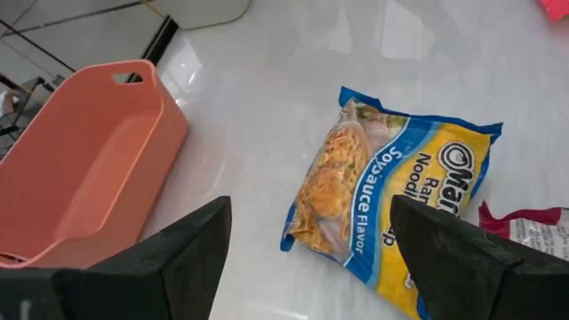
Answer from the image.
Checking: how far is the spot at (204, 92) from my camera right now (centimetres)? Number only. 35.3
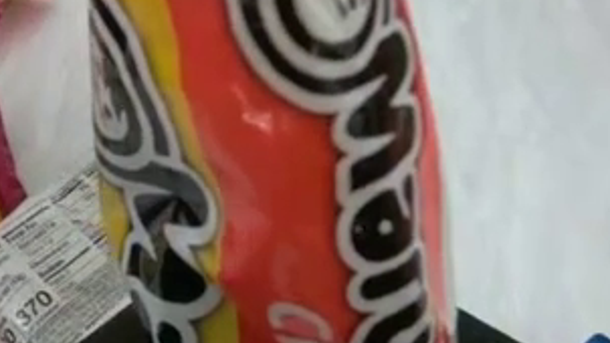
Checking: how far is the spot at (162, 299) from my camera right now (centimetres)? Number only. 6.7
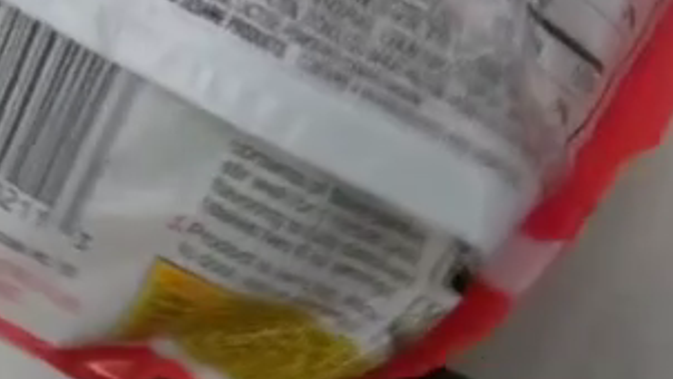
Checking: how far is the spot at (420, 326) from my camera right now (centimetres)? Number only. 7.9
